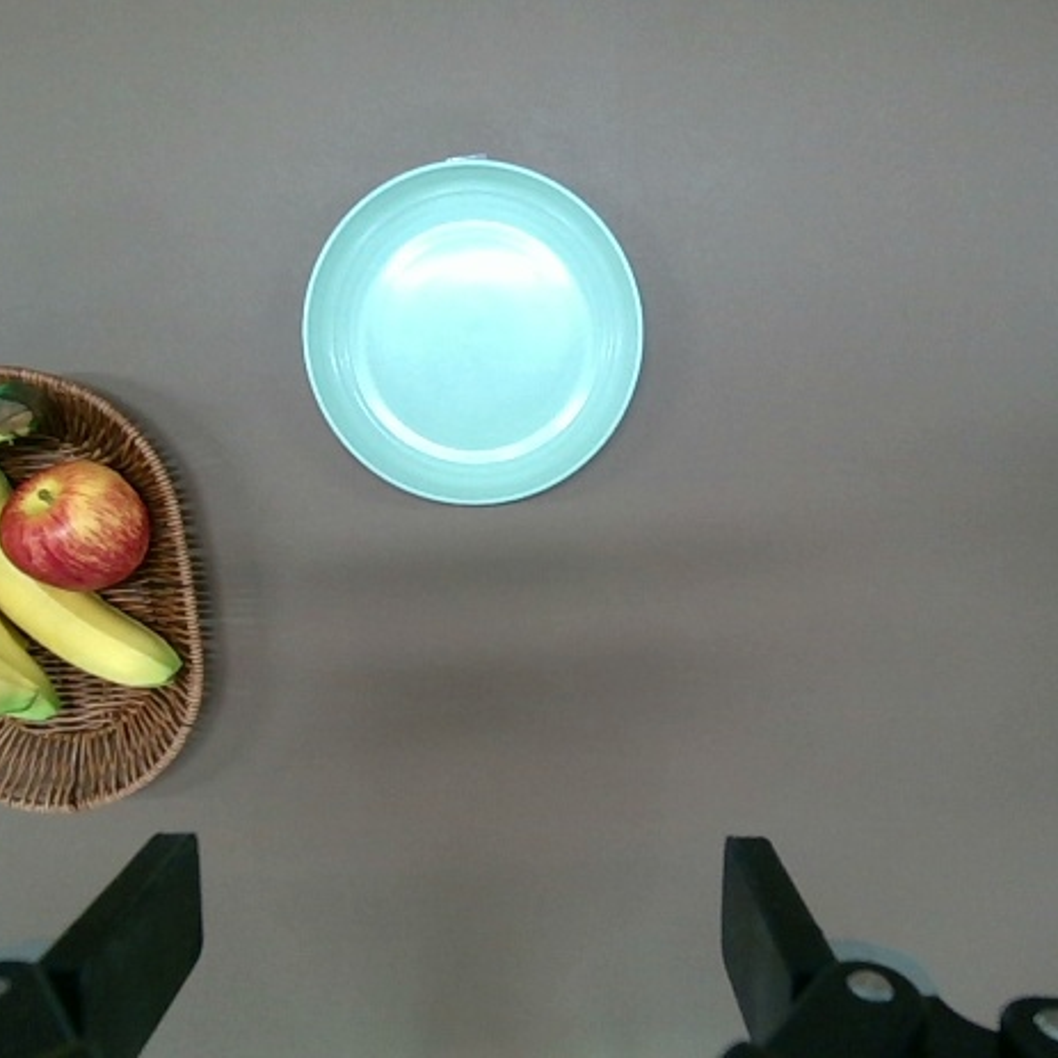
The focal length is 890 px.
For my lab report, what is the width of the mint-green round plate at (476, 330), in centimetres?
19.8 centimetres.
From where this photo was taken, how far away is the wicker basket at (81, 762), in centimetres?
57.1 centimetres.
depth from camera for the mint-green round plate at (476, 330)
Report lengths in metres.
0.531 metres.
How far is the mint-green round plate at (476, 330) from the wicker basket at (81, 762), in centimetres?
37.7 centimetres.
